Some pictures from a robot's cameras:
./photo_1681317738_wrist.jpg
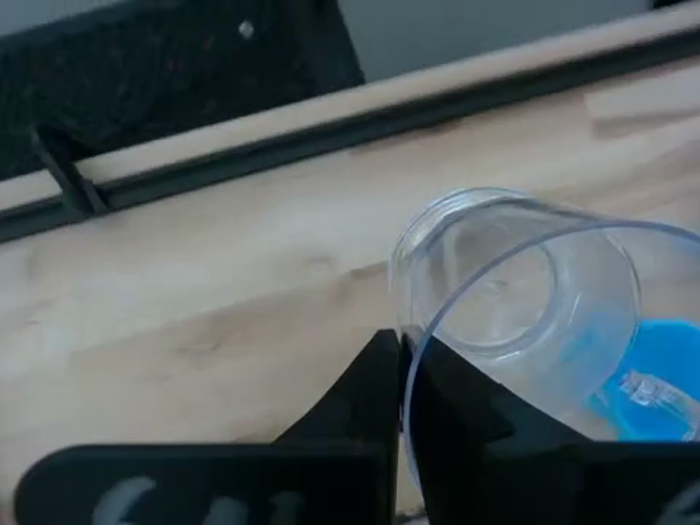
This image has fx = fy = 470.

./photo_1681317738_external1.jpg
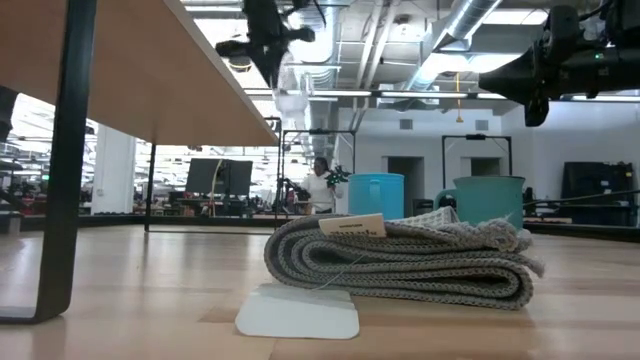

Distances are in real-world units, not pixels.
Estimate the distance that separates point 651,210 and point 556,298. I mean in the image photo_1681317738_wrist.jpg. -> ~0.308 m
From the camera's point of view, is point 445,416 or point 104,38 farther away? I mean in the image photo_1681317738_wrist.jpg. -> Point 104,38
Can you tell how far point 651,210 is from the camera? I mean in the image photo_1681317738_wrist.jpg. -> ~0.393 m
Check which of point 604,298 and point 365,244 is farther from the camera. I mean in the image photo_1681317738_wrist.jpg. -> Point 365,244
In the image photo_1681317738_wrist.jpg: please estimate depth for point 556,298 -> ~0.153 m
